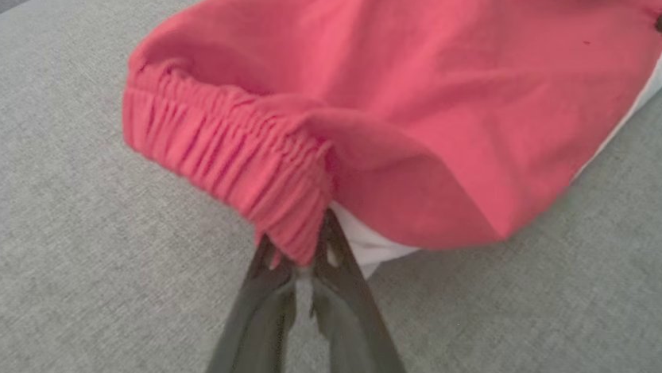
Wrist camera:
Which has the lower depth value, the spot at pixel (601,350) or the spot at pixel (534,114)?
Options: the spot at pixel (534,114) | the spot at pixel (601,350)
Answer: the spot at pixel (601,350)
how far is the spot at pixel (601,350) from the garment @ (430,56) in real life
Options: 196 mm | 111 mm
Answer: 111 mm
please estimate depth for the garment @ (430,56)
Options: 89 mm | 55 mm | 144 mm | 235 mm
Answer: 144 mm
What's the distance from my viewpoint to the spot at pixel (509,369)?
Options: 118 mm | 232 mm
Answer: 118 mm
